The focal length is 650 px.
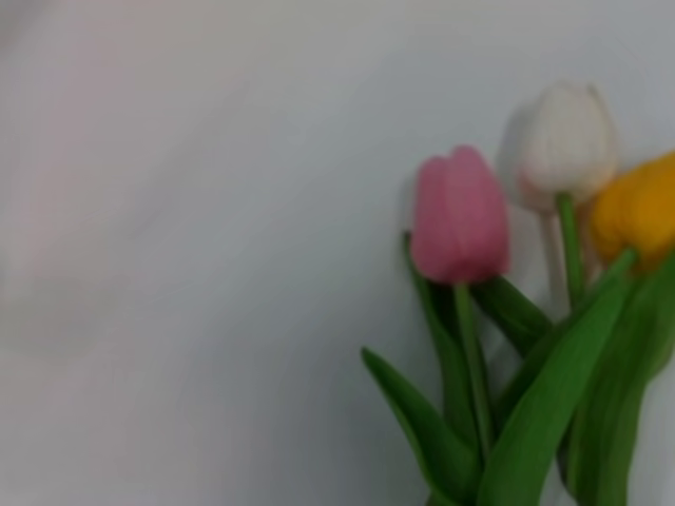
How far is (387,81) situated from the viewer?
0.31m

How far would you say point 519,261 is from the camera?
0.28m

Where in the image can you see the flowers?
(461, 217)

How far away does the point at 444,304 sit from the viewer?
0.26 meters

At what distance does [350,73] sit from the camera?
12.17 inches

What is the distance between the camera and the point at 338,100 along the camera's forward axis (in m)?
0.31
